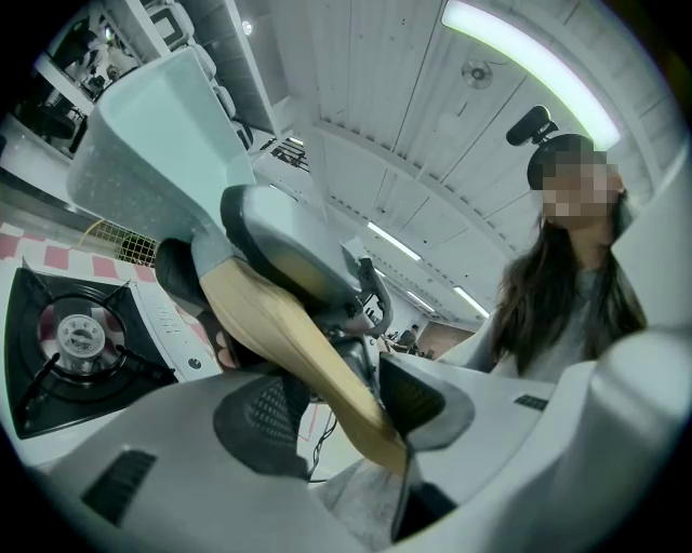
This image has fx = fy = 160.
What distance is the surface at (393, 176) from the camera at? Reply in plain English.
Estimated at 218cm.
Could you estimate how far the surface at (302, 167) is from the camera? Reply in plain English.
420cm, roughly.
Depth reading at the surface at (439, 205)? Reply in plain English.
Close to 207cm.
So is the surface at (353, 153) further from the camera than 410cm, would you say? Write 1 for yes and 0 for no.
0
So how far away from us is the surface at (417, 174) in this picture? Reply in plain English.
Depth: 162cm.
